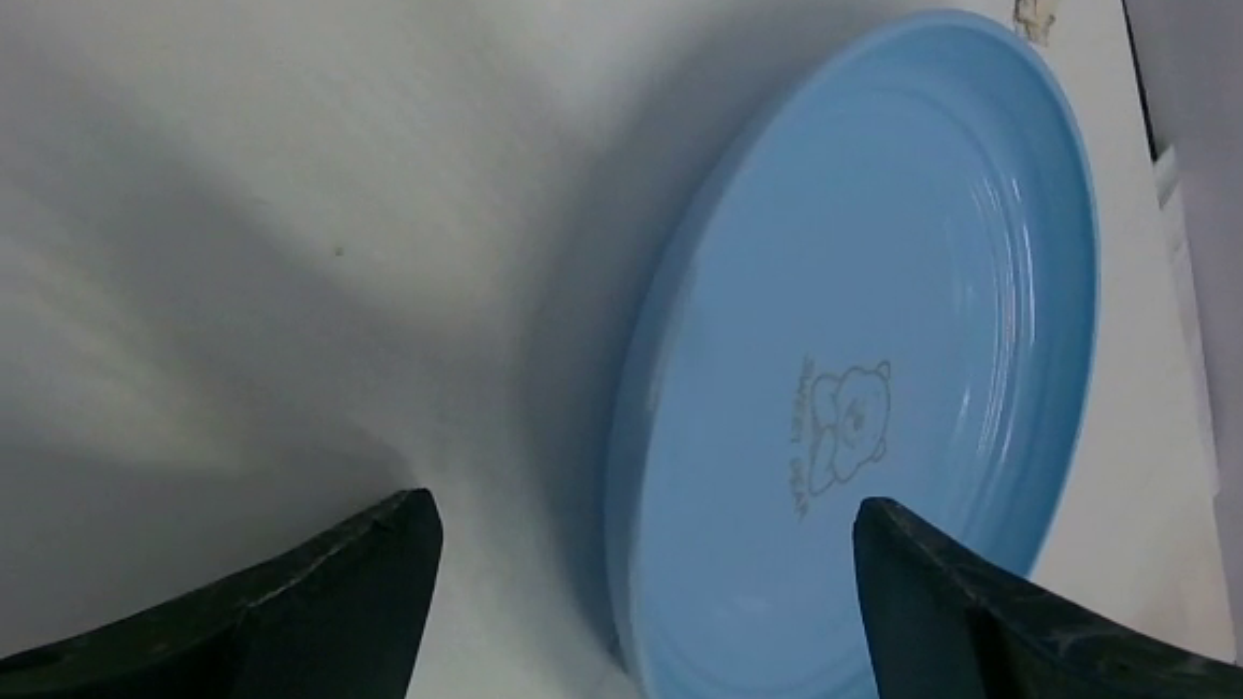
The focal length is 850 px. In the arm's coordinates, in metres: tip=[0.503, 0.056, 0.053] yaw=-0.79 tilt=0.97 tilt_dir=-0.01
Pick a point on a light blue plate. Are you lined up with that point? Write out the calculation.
Light blue plate: pixel (867, 319)
Going straight down, the gripper lands at: (613, 503)
Error right in the image: about 0.101 m
Error up in the image: about 0.022 m
Image right, in the arm's axes = (cos(yaw), sin(yaw)) = (cos(-0.79), sin(-0.79)) = (0.704, -0.710)
Image up, in the arm's axes = (-sin(yaw), cos(yaw)) = (0.710, 0.704)
Move = error right * image right + error up * image up = 0.101 * (0.704, -0.710) + 0.022 * (0.710, 0.704) = (0.087, -0.056) m
Goal = tip + move = (0.503, 0.056) + (0.087, -0.056) = (0.590, 0.000) m
Length of the move = sqrt(0.087^2 + (-0.056)^2) = 0.103 m
Lined up (within 0.02 m)? 0.103 >= 0.02, so no
